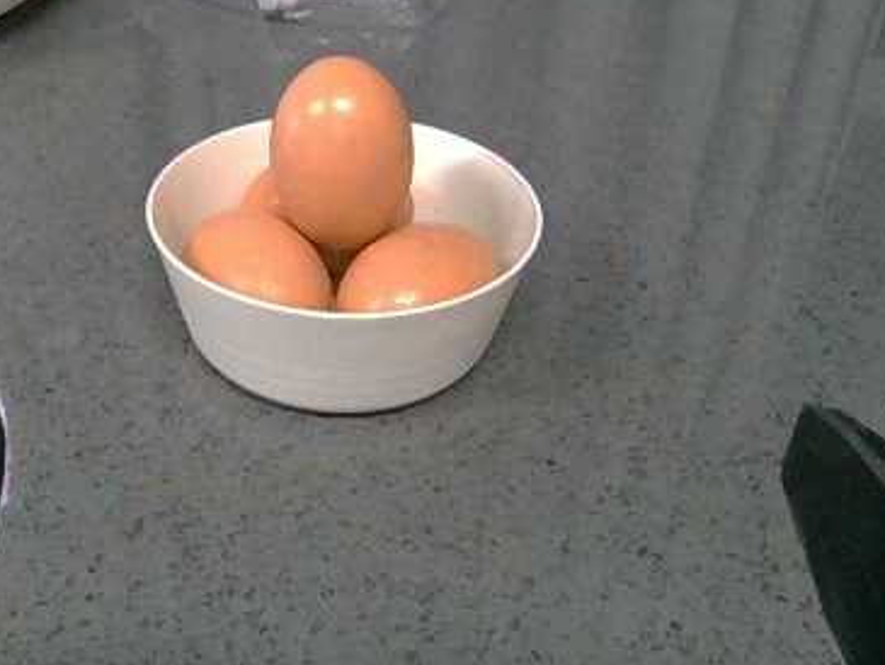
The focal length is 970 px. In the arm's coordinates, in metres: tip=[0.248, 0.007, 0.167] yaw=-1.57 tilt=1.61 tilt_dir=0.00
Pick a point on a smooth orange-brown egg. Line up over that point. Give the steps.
Smooth orange-brown egg: at (340, 154)
Spot straight below the gripper: below the picture
Error right in the picture ≈ 0.003 m
Error up in the picture ≈ 0.172 m
Picture right, in the arm's axes = (cos(yaw), sin(yaw)) = (cos(-1.57), sin(-1.57)) = (0.001, -1.000)
Picture up, in the arm's axes = (-sin(yaw), cos(yaw)) = (1.000, 0.001)
Move = error right * picture right + error up * picture up = 0.003 * (0.001, -1.000) + 0.172 * (1.000, 0.001) = (0.172, -0.003) m
Target = tip + move = (0.248, 0.007) + (0.172, -0.003) = (0.420, 0.004) m
Distance to move = sqrt(0.172^2 + (-0.003)^2) = 0.172 m
Lined up to begin with (within 0.02 m)? 0.172 >= 0.02, so no
